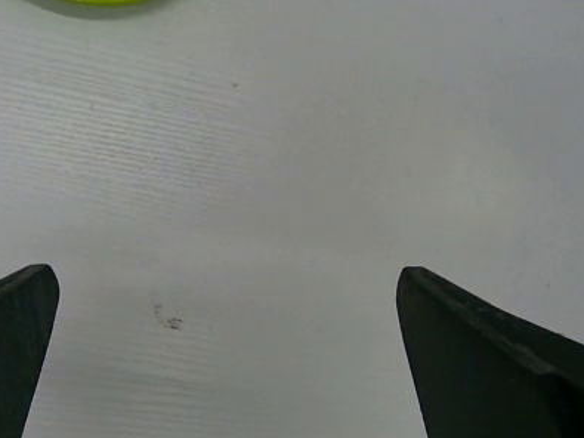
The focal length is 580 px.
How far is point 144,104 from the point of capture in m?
0.293

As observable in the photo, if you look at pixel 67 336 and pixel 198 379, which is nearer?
pixel 67 336

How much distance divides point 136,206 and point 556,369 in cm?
24.3

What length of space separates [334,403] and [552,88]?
0.233 meters

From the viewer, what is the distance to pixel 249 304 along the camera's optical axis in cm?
31.4

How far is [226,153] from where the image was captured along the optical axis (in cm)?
30.7

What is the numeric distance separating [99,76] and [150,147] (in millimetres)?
44

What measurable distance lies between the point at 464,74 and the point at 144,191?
7.85 inches

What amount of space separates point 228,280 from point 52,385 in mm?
104

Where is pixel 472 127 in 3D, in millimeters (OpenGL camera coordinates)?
(107, 54, -351)

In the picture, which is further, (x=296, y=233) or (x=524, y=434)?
(x=296, y=233)

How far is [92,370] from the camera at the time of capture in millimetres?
290

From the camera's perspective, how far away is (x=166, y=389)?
30.2cm

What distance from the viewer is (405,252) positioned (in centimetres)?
34.1

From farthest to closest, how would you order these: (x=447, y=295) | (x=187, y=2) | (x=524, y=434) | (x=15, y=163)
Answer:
(x=187, y=2) > (x=15, y=163) > (x=447, y=295) > (x=524, y=434)

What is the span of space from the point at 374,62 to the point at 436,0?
5.5cm

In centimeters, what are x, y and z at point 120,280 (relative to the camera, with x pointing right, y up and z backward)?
(-8.8, -3.2, -29.3)

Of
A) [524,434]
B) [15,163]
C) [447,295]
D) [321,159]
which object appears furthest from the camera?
[321,159]

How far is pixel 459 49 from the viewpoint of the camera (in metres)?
0.346

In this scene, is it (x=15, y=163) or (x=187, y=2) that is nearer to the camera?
(x=15, y=163)

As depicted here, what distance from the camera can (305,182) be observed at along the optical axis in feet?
1.052

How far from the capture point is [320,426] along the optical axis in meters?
0.329

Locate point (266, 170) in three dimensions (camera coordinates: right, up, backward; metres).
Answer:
(-0.014, 0.026, -0.314)
